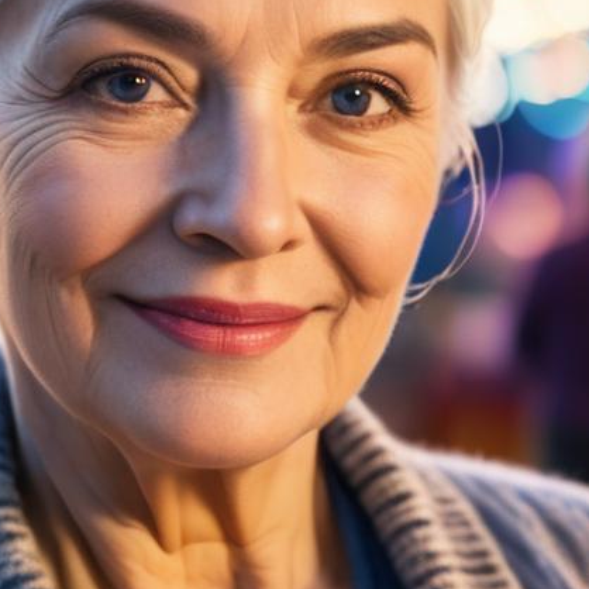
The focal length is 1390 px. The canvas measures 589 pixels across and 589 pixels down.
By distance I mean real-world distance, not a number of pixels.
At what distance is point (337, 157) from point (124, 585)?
49cm

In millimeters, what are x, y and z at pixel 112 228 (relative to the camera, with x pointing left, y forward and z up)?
(160, 1205, 57)

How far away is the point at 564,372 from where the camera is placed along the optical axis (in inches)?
175

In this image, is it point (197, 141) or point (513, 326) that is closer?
point (197, 141)

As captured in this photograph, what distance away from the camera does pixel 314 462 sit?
1587 millimetres

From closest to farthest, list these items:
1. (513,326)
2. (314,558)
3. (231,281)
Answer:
(231,281) → (314,558) → (513,326)

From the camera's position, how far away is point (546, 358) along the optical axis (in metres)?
4.54

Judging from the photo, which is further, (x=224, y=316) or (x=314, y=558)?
(x=314, y=558)

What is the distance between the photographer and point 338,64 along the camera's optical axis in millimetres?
1248

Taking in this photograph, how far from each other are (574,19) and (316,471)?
25.4ft

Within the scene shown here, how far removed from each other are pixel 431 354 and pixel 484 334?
34 centimetres

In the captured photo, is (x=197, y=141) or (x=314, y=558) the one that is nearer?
(x=197, y=141)

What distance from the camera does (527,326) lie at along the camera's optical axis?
455 centimetres

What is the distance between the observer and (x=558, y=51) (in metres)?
10.1

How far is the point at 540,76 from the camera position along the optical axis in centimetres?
1076

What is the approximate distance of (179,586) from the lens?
4.73 feet

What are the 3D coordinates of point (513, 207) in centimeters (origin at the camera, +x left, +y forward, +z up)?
(-165, 1064, 66)

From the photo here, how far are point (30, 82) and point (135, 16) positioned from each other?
0.41 feet

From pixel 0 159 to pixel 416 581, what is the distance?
63 centimetres

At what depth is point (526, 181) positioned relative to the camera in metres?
12.6

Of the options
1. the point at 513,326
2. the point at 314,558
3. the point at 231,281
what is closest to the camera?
the point at 231,281

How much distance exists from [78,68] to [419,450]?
2.48ft

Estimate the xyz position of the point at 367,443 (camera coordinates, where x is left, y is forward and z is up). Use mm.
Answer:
(-81, 1602, -169)
